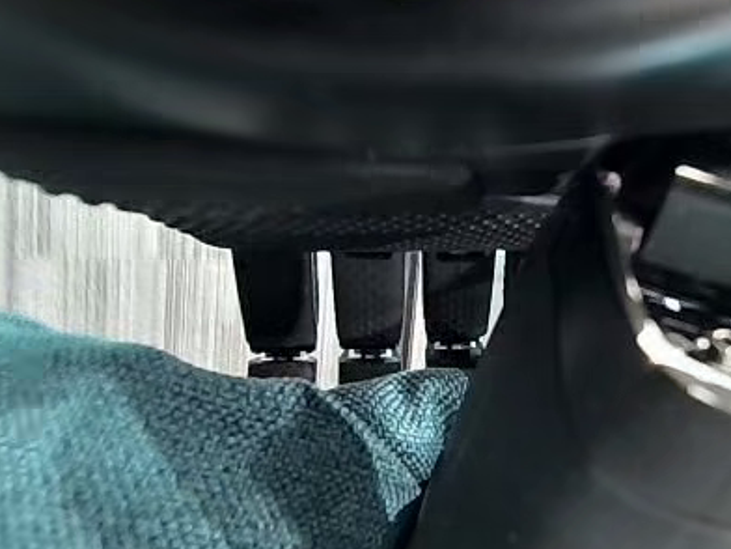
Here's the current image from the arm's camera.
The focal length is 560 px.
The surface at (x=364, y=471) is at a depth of 7.8 centimeters.
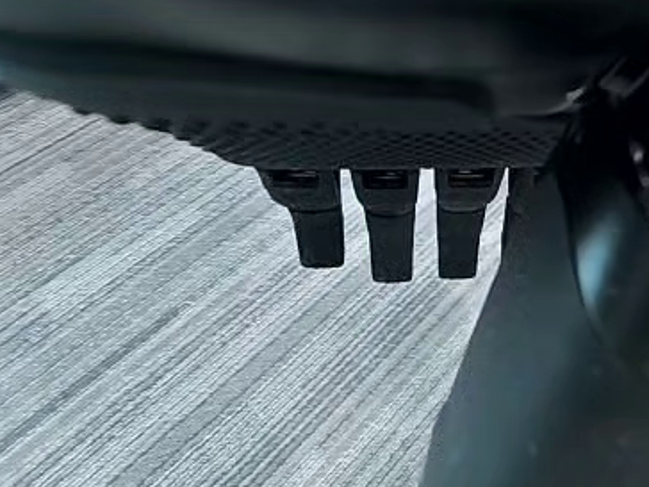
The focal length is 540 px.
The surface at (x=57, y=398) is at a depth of 58.1 centimeters.
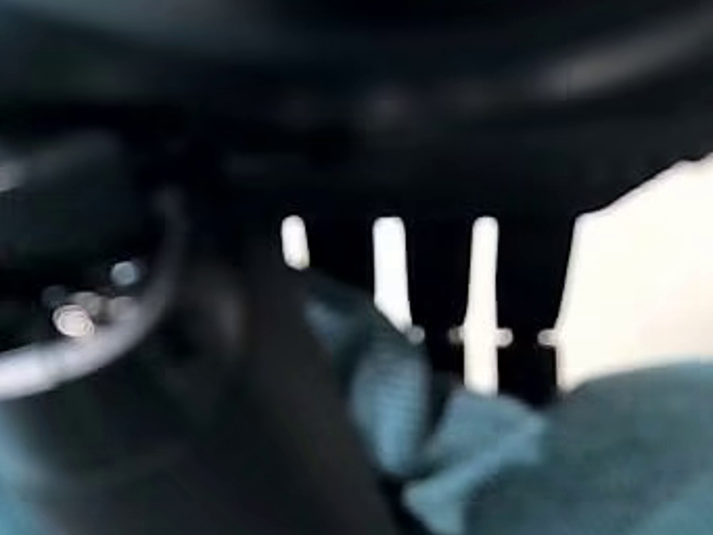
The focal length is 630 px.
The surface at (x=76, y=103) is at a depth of 5.6 centimeters.
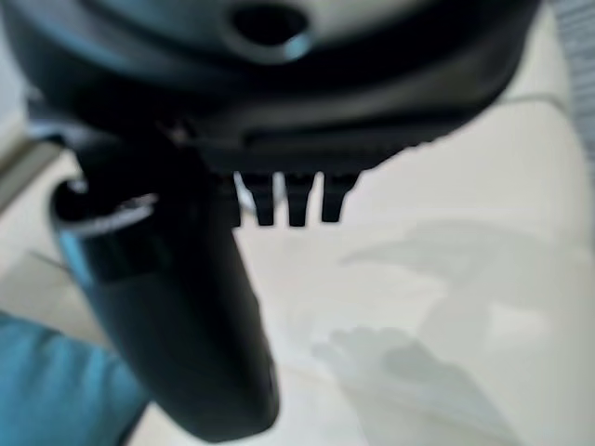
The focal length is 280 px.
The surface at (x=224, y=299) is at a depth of 6.8 centimeters.
